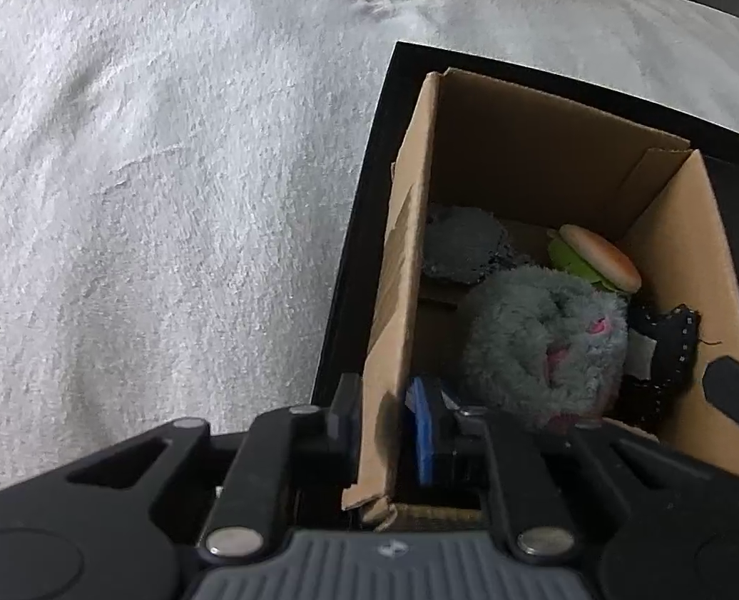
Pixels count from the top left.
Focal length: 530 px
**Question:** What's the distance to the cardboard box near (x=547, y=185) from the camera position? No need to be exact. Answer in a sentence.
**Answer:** The depth of the cardboard box near (x=547, y=185) is 28 cm.

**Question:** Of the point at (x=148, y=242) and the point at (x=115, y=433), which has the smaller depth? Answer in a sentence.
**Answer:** Looking at the point at (x=148, y=242) and the point at (x=115, y=433), what sits nearer the lens is the point at (x=115, y=433).

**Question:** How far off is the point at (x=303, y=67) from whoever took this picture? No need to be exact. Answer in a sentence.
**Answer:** The camera sees the point at (x=303, y=67) at a depth of 37 cm.

